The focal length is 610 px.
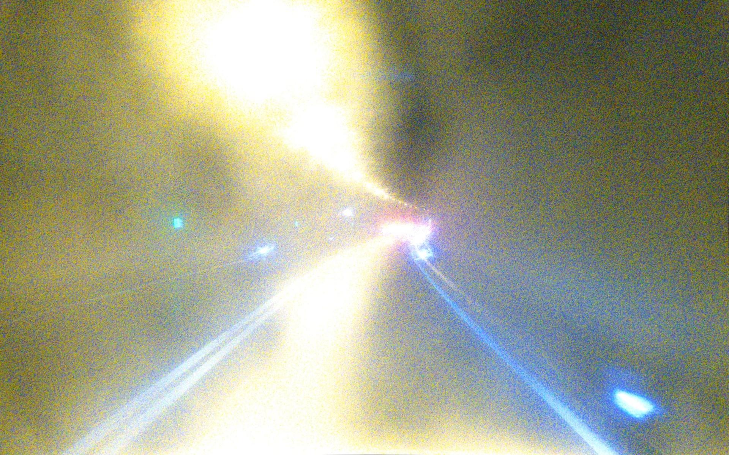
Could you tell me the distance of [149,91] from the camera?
16.3 m

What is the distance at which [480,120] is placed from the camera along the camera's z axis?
56.7 ft

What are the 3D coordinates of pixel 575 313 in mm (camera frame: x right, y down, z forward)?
(3200, 1344, 9580)

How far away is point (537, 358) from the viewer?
6890mm

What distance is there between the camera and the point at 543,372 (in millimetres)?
6420

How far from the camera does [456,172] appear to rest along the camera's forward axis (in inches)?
1018

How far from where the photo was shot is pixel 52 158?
13.4 meters

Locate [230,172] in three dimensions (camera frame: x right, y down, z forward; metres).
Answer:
(-6.38, -2.22, 27.91)

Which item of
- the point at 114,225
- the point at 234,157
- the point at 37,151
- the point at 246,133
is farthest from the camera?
the point at 234,157

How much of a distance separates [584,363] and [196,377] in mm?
3932

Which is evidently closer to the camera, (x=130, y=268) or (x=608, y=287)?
(x=608, y=287)

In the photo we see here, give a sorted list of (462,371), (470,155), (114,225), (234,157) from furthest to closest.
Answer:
(234,157), (470,155), (114,225), (462,371)

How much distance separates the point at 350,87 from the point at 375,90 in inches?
41.7

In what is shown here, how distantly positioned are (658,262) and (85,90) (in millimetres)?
12382

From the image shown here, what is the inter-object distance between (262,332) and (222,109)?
12.7 meters

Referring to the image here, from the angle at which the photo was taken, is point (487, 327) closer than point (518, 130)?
Yes

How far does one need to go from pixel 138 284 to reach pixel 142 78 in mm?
4814

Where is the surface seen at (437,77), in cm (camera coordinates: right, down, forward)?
(168, -352, 1547)

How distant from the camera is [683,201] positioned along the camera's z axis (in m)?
6.70

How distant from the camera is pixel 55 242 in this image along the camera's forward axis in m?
13.5

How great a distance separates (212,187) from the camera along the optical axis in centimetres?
2608

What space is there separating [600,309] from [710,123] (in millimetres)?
3403

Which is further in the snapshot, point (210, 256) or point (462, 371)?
point (210, 256)
